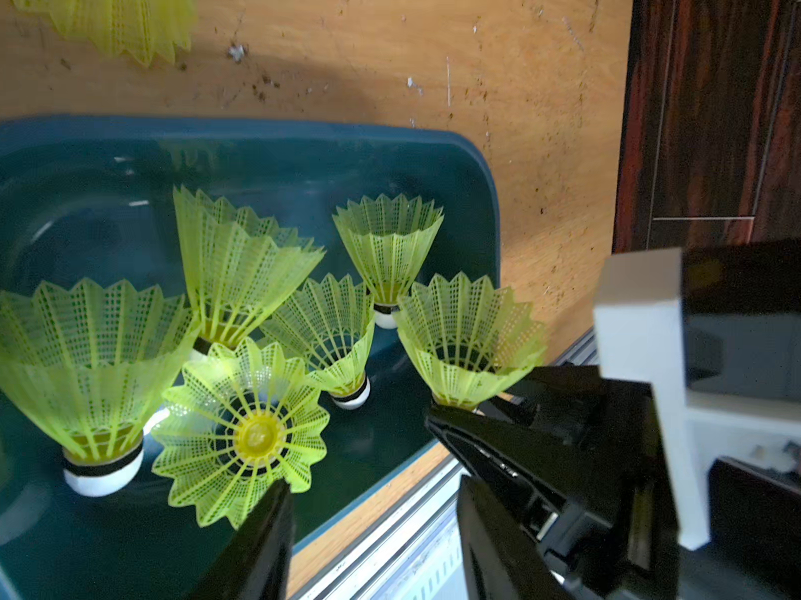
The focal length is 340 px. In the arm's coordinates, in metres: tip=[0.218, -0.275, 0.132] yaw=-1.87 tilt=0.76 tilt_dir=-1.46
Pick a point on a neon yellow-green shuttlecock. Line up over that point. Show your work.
Neon yellow-green shuttlecock: pixel (240, 438)
Going straight down, the gripper lands at: (248, 391)
Error right in the picture ≈ -0.006 m
Error up in the picture ≈ -0.019 m
Picture right, in the arm's axes = (cos(yaw), sin(yaw)) = (cos(-1.87), sin(-1.87)) = (-0.295, -0.956)
Picture up, in the arm's axes = (-sin(yaw), cos(yaw)) = (0.956, -0.295)
Move = error right · picture right + error up · picture up = -0.006 · (-0.295, -0.956) + (-0.019) · (0.956, -0.295) = (-0.016, 0.011) m
New position = tip + move = (0.218, -0.275) + (-0.016, 0.011) = (0.202, -0.264) m
Distance to move = √((-0.016)² + 0.011²) = 0.019 m
Lined up already (within 0.02 m)? 0.019 < 0.02, so yes
